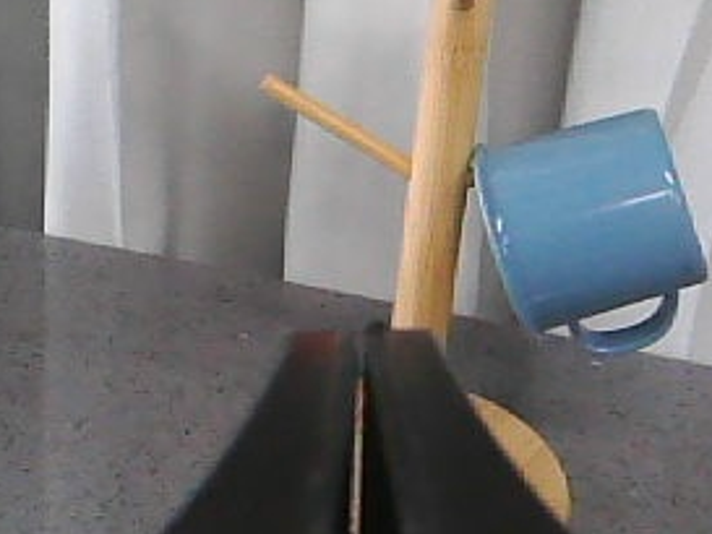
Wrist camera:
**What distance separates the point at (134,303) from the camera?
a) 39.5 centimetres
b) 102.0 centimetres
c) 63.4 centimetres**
c) 63.4 centimetres

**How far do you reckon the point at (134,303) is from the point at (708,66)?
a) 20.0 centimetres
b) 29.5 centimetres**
b) 29.5 centimetres

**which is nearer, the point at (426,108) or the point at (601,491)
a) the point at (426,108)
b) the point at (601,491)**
a) the point at (426,108)

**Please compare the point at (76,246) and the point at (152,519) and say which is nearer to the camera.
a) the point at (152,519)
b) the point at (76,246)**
a) the point at (152,519)

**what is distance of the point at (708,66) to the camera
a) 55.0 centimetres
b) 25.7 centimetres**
a) 55.0 centimetres

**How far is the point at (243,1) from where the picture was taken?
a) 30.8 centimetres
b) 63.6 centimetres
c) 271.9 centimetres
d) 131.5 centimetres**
b) 63.6 centimetres

